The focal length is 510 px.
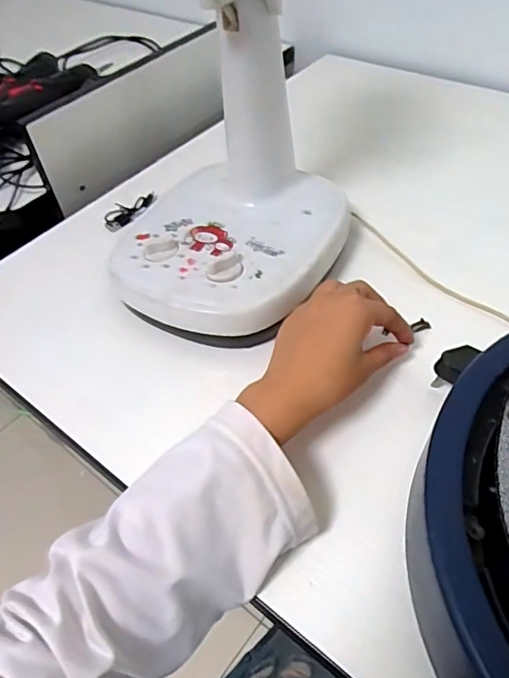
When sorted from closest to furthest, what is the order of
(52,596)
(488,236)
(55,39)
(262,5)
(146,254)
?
(52,596) → (262,5) → (146,254) → (488,236) → (55,39)

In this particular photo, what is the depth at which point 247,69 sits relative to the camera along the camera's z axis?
0.402 meters

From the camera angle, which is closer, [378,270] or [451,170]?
[378,270]

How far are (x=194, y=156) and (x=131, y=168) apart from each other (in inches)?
3.65

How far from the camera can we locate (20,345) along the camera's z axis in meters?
0.607

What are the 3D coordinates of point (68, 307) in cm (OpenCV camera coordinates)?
(-22.8, -3.8, 62.9)

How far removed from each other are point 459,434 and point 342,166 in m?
0.452

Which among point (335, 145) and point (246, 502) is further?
point (335, 145)

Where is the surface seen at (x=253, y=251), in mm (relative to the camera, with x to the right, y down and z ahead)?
(-1, -73, 435)

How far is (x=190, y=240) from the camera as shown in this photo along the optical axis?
45.5 cm

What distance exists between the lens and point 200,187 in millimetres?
509

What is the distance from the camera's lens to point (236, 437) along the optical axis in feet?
1.003

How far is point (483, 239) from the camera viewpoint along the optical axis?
0.639 metres

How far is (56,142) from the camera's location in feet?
1.928

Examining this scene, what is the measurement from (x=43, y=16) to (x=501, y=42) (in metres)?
0.831

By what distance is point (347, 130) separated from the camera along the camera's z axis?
2.148 feet

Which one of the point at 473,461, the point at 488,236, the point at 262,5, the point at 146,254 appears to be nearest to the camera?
the point at 473,461

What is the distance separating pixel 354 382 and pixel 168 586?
173 mm

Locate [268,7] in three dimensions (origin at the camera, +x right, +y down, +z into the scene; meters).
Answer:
(0.010, -0.239, 0.376)

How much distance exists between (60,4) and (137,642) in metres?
1.170

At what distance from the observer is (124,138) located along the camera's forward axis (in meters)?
0.650

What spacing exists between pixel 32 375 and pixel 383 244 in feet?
1.482

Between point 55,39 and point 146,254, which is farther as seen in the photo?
point 55,39
